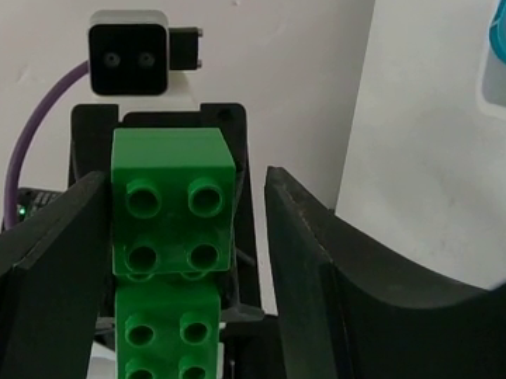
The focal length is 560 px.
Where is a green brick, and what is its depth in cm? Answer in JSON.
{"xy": [172, 174], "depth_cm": 13.8}
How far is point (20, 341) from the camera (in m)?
0.077
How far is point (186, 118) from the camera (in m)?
0.275
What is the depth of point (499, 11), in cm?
27.1
